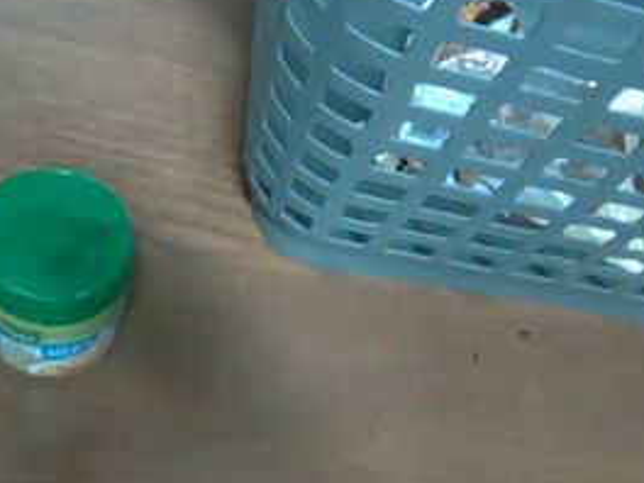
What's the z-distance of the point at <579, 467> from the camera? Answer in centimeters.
Approx. 43.9 cm
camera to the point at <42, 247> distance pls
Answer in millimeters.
Approx. 318 mm
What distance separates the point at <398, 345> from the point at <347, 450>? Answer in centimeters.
Approx. 7.1 cm
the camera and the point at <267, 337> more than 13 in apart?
Yes
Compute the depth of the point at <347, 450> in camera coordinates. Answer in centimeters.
Approx. 40.1 cm
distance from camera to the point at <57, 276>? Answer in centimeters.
Approx. 31.4 cm
